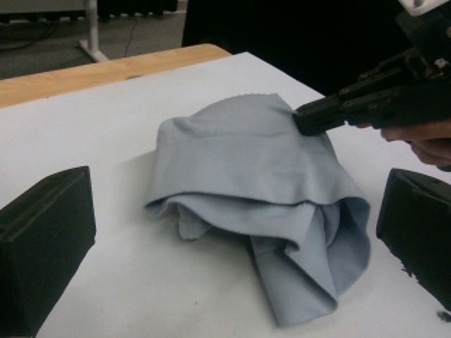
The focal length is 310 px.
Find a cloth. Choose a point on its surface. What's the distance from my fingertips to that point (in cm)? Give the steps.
Where the fingertips would meet: pixel (235, 187), depth ≈ 11.2 cm
Cloth: pixel (251, 179), depth ≈ 24.1 cm
Ahead = object depth - fingertip depth = 24.1 - 11.2 = 12.9 cm
Right of the fingertips ≈ 2.5 cm
Down from the fingertips ≈ 0.2 cm
Distance = √(ahead² + right² + down²) = √(12.9² + 2.5² + 0.2²) = 13.1 cm
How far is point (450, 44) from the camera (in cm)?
19.4
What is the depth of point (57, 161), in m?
0.309
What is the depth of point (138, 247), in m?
0.258
